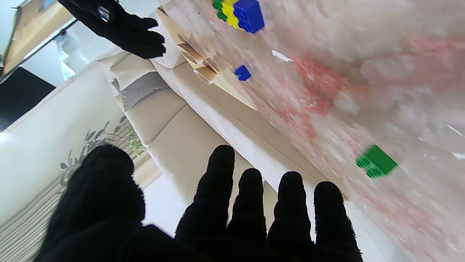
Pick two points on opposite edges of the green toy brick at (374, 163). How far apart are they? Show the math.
Physical span ≈ 3.2 cm
Edge pixels: (366, 172), (385, 153)
Apparent span = sqrt((385 - 366)^2 + (172 - 153)^2) = 27 px
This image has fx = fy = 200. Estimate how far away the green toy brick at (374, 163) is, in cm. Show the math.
Depth = focal length * physical span / apparent span = 200 * 3.2 / 27 = 23.7 cm
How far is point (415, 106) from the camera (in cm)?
15.2
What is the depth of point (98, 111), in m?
0.797
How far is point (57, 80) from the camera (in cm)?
260.6
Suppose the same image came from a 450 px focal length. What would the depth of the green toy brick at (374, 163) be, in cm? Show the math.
Depth = focal length * physical span / apparent span = 450 * 3.2 / 27 = 53.3 cm
